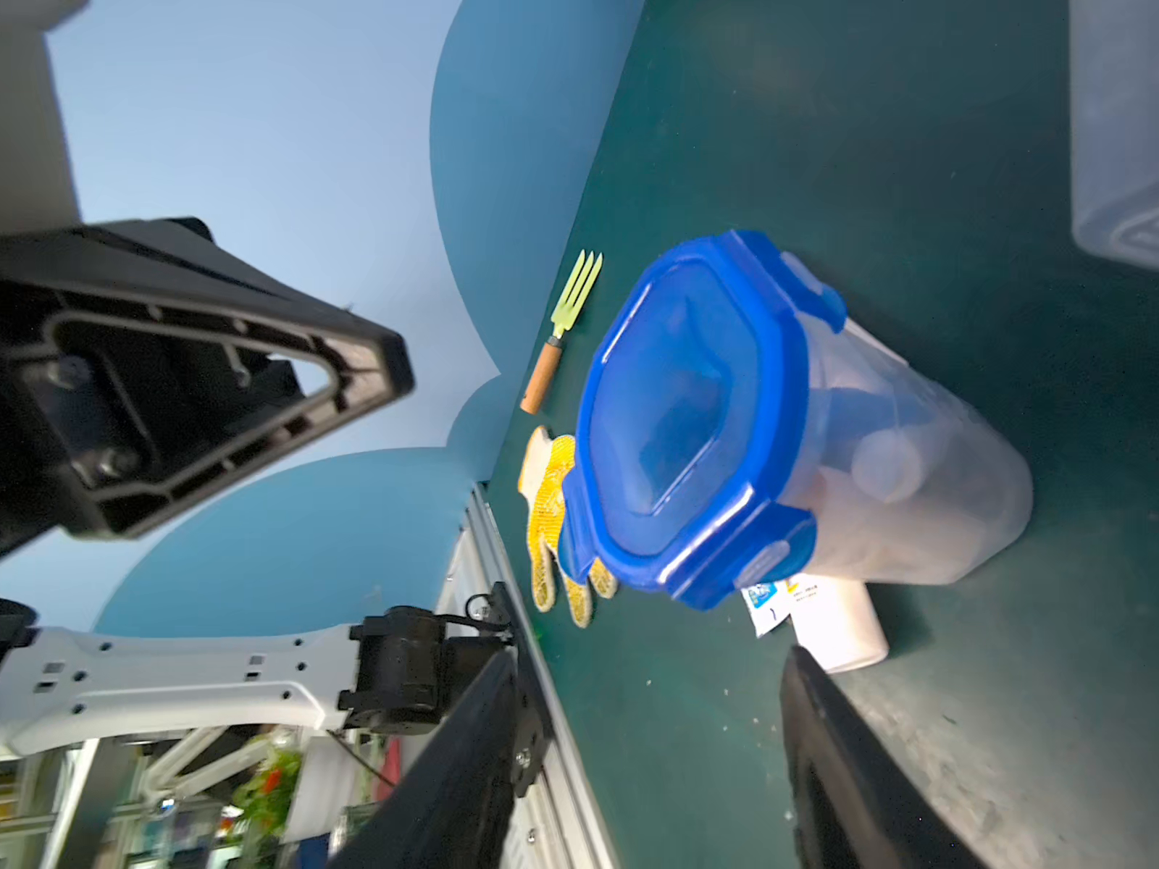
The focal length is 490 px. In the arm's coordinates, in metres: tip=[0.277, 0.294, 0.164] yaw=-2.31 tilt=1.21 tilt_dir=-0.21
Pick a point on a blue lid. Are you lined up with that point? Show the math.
Blue lid: pixel (693, 405)
Where the gripper would land if it went straight down: (987, 683)
Error right in the image ≈ 0.009 m, after correcting for the viewing angle (in raw pixels, the point is left of the landing spot)
Error up in the image ≈ 0.057 m
Image right, in the arm's axes = (cos(yaw), sin(yaw)) = (cos(-2.31), sin(-2.31)) = (-0.674, -0.739)
Image up, in the arm's axes = (-sin(yaw), cos(yaw)) = (0.739, -0.674)
Move = error right × image right + error up × image up = 0.009 × (-0.674, -0.739) + 0.057 × (0.739, -0.674) = (0.036, -0.045) m
New position = tip + move = (0.277, 0.294) + (0.036, -0.045) = (0.313, 0.249) m
Length of the move = √(0.036² + (-0.045)²) = 0.058 m
Lined up (within 0.02 m)? 0.058 ≥ 0.02, so no
